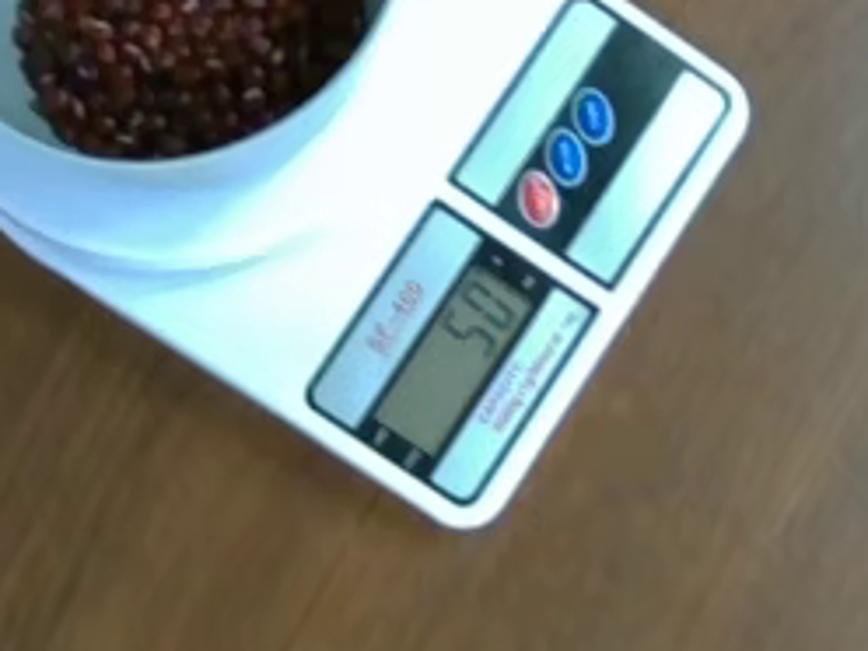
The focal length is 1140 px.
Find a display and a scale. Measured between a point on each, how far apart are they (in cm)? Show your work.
Display: at (470, 337), depth ~ 31.5 cm
Scale: at (453, 243), depth ~ 31.6 cm
Gap across the image ~ 2.7 cm
Depth gap = 31.6 - 31.5 = 0.1 cm
Distance = sqrt(gap across the image**2 + depth gap**2) = sqrt(2.7**2 + 0.1**2) = 2.7 cm
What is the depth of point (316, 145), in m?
0.295
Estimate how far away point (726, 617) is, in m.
0.324
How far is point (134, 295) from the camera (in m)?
0.312
